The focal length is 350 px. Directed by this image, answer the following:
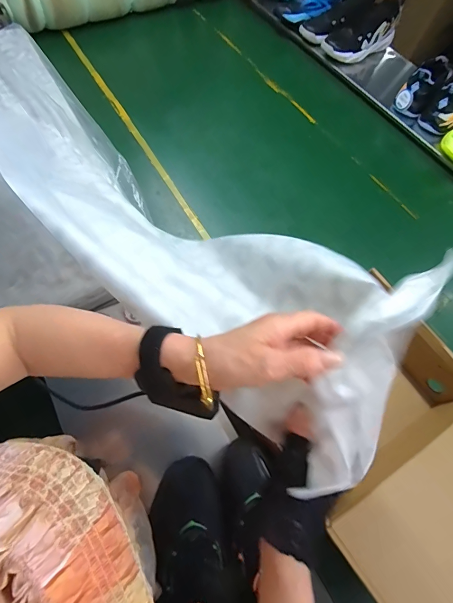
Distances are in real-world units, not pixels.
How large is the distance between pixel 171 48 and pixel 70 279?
3.011 ft

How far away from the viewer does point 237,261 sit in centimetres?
49.6

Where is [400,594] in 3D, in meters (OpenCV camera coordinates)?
(0.216, 0.364, 0.493)

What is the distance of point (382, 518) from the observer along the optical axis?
21.57 inches

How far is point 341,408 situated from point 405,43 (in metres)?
2.737

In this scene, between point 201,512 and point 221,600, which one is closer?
point 221,600

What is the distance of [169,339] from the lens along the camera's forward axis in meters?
0.300

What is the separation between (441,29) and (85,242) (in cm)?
267.2

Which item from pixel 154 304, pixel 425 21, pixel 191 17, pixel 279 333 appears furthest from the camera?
pixel 425 21

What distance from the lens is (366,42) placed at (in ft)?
3.294

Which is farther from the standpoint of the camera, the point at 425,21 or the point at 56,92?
the point at 425,21

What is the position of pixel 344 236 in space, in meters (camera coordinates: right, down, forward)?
(0.268, -0.154, 0.809)

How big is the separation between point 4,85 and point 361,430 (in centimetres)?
105.3

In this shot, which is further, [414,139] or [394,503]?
[414,139]

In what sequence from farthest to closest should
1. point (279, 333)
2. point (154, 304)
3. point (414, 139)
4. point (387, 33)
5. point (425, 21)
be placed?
point (425, 21) > point (387, 33) > point (414, 139) > point (154, 304) > point (279, 333)

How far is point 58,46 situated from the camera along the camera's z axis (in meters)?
1.012

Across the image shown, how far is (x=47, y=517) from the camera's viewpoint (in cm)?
23.6

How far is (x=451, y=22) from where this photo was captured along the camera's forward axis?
1.962 metres

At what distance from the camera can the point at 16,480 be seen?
244 millimetres

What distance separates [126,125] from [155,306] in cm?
69.9

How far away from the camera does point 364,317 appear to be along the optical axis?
0.305 meters

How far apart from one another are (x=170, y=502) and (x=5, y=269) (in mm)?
452

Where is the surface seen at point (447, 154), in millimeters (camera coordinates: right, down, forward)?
(560, -378, 891)
